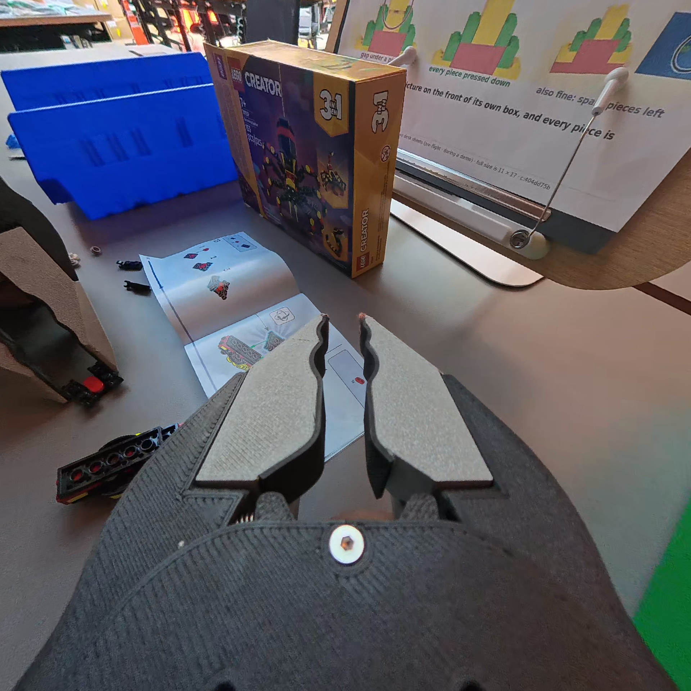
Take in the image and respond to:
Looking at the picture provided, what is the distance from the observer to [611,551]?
0.473 feet

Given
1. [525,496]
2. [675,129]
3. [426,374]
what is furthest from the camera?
[675,129]

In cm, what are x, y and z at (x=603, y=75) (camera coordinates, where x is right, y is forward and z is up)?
(14.6, 16.4, 15.3)

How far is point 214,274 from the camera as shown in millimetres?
241

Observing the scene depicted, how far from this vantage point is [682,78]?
0.479 feet

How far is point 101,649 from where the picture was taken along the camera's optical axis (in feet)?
0.128

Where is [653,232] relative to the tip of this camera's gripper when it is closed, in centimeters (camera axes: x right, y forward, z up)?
(17.2, 0.9, 4.9)

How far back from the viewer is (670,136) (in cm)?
15.1

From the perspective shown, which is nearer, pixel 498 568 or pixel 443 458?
pixel 498 568

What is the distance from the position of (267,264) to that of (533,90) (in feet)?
0.721

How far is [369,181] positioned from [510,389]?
0.180 meters

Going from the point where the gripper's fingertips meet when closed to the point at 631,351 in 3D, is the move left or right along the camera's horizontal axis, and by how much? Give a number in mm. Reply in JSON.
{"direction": "right", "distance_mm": 218}

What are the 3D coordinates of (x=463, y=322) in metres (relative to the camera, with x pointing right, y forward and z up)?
(0.097, 0.239, 0.019)

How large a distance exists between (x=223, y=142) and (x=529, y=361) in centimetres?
41.4

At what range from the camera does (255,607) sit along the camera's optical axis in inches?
1.68

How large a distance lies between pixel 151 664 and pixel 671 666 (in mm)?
197

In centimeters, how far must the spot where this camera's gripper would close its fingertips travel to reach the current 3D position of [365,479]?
9.1

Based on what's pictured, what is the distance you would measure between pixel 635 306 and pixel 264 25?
1697mm

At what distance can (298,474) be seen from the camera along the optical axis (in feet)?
0.227

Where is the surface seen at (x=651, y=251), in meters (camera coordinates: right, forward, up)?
(0.172, 0.163, 0.053)

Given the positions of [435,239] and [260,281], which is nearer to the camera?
[260,281]

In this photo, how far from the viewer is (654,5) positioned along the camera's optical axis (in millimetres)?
148

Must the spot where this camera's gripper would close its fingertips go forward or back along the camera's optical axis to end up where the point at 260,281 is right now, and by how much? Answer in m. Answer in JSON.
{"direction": "forward", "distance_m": 0.092}

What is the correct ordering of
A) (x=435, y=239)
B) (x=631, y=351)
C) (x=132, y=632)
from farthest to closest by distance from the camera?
(x=435, y=239), (x=631, y=351), (x=132, y=632)

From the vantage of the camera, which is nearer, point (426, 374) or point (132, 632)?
point (132, 632)

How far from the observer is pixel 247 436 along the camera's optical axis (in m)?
0.074

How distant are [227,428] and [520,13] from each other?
0.291 metres
